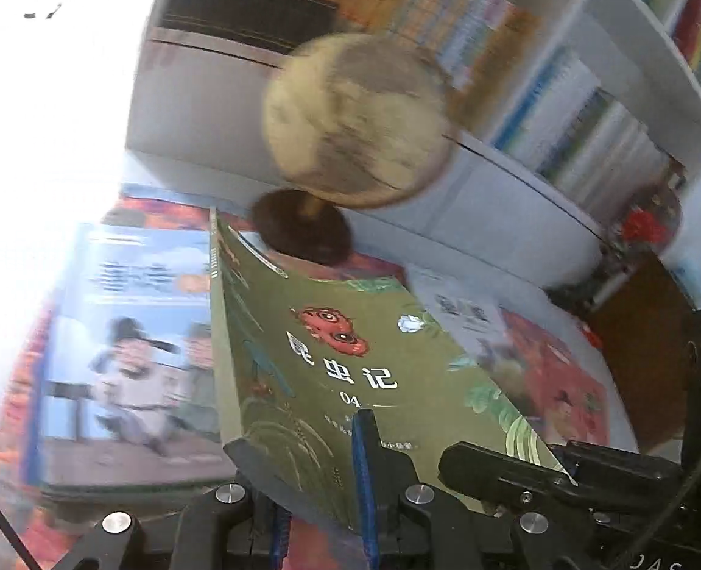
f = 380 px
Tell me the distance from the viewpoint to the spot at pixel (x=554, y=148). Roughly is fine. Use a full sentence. In this image, the depth of the spot at pixel (x=554, y=148) is roughly 56cm.
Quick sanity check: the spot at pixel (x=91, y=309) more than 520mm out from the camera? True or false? false
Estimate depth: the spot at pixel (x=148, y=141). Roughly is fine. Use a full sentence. The spot at pixel (x=148, y=141) lies at roughly 45cm from the camera.
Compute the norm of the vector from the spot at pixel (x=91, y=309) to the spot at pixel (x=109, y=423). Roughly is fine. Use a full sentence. A string stretched from the spot at pixel (x=91, y=309) to the spot at pixel (x=109, y=423) would measure 9cm.
